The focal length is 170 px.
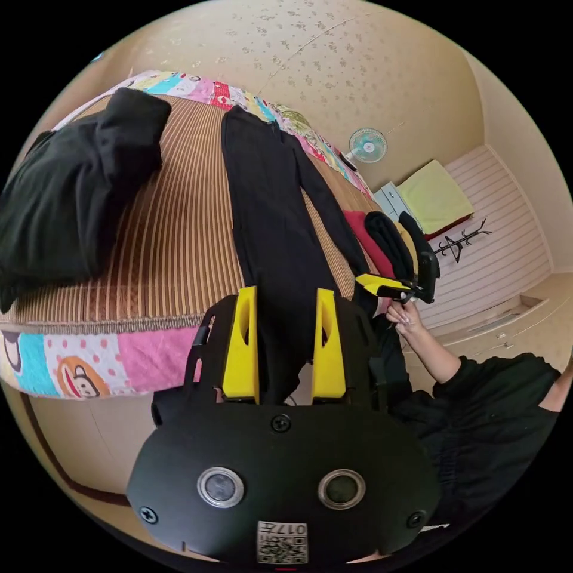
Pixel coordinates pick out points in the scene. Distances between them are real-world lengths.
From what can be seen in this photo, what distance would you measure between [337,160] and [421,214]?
1659 millimetres

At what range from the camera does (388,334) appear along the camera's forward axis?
65.8 cm

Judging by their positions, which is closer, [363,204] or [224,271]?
[224,271]

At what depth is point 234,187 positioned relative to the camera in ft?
1.082

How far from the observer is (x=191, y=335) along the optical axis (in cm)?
20.1

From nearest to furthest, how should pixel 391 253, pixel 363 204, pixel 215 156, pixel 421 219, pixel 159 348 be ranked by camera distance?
pixel 159 348
pixel 215 156
pixel 391 253
pixel 363 204
pixel 421 219

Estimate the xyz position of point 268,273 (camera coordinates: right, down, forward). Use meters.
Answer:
(-0.036, -0.036, 0.301)

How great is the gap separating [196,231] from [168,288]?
110 millimetres

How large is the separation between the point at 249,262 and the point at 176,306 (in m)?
0.141

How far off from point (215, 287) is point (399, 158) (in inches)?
112.90

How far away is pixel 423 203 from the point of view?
5.926 feet

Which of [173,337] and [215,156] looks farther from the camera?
[215,156]

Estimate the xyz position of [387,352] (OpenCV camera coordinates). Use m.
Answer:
(0.417, 0.249, 0.614)

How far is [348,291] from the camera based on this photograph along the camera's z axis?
0.469 m

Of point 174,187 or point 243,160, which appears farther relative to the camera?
point 243,160

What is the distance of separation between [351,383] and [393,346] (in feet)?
2.428

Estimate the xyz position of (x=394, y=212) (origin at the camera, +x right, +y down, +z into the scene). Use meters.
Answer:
(1.568, -1.189, 2.034)

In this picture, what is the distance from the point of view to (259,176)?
0.387m

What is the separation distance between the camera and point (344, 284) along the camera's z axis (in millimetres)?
467

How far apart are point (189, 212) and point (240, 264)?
0.136 m

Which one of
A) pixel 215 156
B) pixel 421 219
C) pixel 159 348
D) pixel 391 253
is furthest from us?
pixel 421 219

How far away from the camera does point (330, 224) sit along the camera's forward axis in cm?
51.8

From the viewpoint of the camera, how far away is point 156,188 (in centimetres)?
21.6
